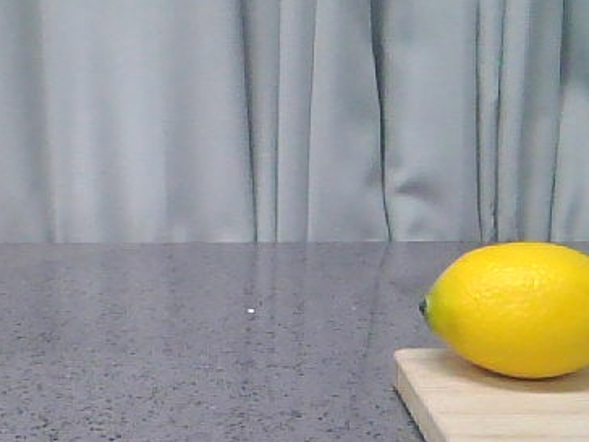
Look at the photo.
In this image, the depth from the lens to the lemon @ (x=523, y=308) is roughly 14.1 inches.
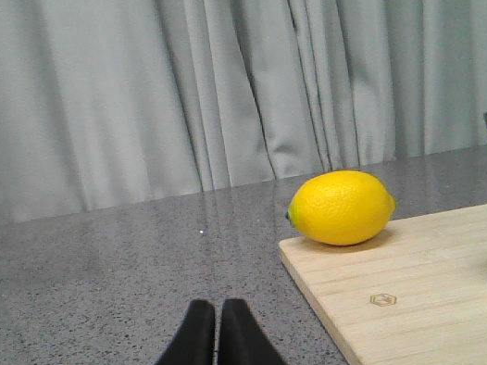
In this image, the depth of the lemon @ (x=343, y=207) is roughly 14.8 inches.
